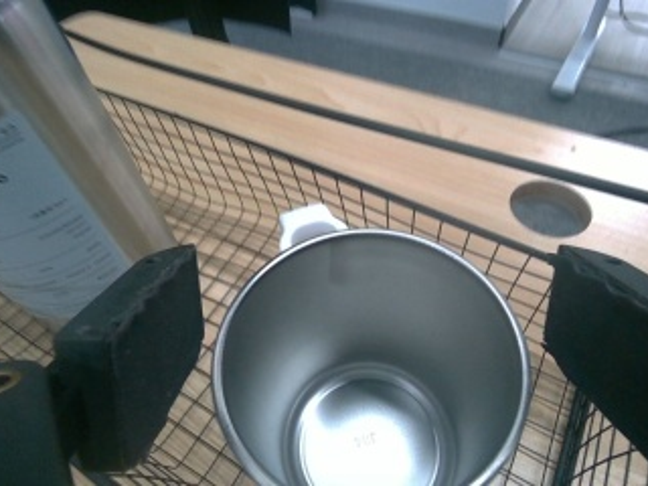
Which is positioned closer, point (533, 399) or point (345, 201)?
point (533, 399)

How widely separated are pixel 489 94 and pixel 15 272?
1486 mm

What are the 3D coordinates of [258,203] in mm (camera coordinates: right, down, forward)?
(-45, -27, 303)

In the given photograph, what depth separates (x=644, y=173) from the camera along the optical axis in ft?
0.96

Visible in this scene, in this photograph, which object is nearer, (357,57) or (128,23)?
(128,23)

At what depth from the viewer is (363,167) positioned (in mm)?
319

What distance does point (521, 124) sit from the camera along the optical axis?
33.5 cm

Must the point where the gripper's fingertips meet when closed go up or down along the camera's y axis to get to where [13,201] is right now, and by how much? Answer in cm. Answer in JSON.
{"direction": "up", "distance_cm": 2.2}

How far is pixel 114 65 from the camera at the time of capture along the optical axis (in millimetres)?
444

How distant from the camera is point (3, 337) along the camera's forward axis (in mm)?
255

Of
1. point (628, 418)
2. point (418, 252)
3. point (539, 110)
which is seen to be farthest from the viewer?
point (539, 110)

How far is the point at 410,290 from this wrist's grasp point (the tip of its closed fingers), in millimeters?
47

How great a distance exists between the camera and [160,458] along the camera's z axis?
0.678 feet

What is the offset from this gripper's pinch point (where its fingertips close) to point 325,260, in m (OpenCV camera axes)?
(-0.011, 0.000, 0.041)

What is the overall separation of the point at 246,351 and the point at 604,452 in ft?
0.56

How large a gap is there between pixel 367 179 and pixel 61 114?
7.62 inches

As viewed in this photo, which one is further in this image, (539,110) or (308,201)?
(539,110)

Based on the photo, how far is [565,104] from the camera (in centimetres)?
135.9

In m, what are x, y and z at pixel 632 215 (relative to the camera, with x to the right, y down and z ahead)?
(0.195, -0.017, 0.271)

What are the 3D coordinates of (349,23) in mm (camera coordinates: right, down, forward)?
(105, -899, 1790)

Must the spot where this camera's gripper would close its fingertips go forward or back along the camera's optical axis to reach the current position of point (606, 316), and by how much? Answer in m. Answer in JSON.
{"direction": "back", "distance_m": 0.037}

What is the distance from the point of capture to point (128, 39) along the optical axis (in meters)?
0.48

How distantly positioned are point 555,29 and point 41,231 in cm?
194.1

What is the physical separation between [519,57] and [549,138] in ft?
4.73

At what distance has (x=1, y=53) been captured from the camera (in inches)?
5.67

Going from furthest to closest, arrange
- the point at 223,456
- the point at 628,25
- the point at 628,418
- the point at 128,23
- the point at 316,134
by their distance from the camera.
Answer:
the point at 628,25, the point at 128,23, the point at 316,134, the point at 223,456, the point at 628,418

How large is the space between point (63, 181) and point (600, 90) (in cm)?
163.9
